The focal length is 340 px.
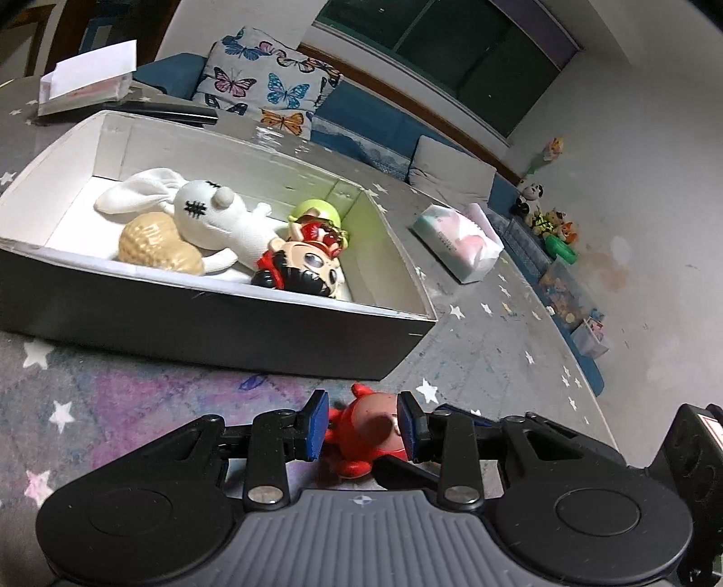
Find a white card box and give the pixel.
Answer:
[86,86]

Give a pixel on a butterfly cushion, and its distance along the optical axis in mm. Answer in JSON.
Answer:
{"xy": [271, 86], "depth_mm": 1253}

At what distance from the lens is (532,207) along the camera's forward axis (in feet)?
7.44

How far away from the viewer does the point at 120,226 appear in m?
0.21

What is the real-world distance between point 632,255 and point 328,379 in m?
2.29

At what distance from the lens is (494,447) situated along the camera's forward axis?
0.09 metres

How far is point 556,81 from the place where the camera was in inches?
86.63

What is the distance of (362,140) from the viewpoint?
1.76 metres

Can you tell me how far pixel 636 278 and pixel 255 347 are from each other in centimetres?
229.7

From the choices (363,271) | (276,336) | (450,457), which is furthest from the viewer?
(363,271)

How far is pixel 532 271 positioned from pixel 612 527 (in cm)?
228.0

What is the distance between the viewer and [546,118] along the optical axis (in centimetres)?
230.1

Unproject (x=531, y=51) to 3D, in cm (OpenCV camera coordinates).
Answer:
(149.8, -239.2, 201.4)

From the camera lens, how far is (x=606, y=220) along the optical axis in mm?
1818

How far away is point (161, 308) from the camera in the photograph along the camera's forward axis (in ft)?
0.46

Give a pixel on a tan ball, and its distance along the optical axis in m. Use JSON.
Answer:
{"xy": [158, 244], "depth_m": 0.178}

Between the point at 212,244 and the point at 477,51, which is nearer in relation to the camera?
the point at 212,244

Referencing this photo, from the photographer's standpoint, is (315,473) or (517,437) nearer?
(517,437)

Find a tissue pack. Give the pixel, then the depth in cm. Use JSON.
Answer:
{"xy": [457, 239], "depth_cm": 46.2}

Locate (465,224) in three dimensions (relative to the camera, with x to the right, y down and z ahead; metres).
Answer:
(0.149, -0.138, 0.468)

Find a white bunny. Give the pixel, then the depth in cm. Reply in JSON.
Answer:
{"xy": [204, 212], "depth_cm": 21.6}

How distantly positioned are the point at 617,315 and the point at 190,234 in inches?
89.68

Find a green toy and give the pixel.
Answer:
[319, 212]
